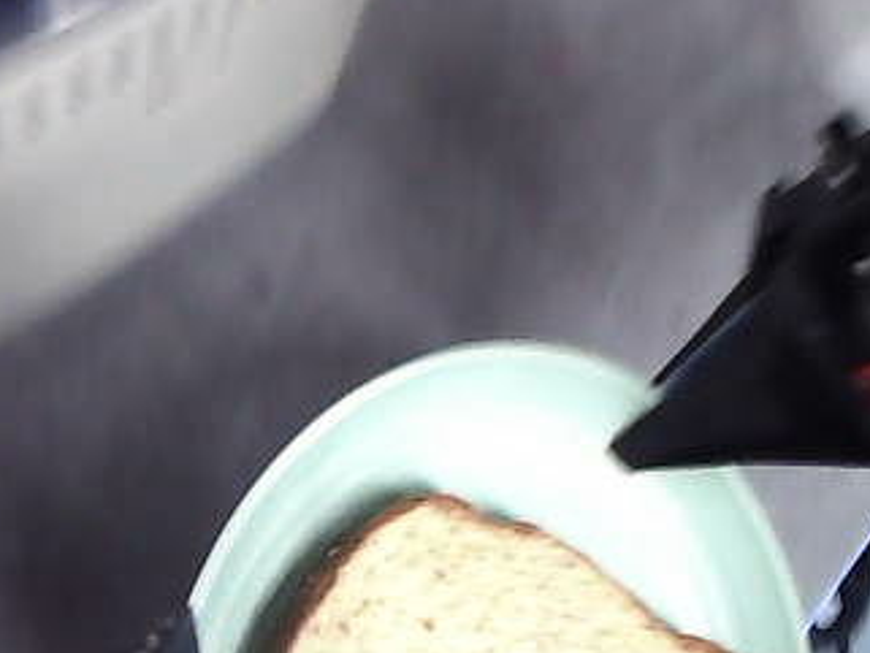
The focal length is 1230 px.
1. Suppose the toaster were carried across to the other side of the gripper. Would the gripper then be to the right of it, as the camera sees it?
no
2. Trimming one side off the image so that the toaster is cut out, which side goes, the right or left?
left
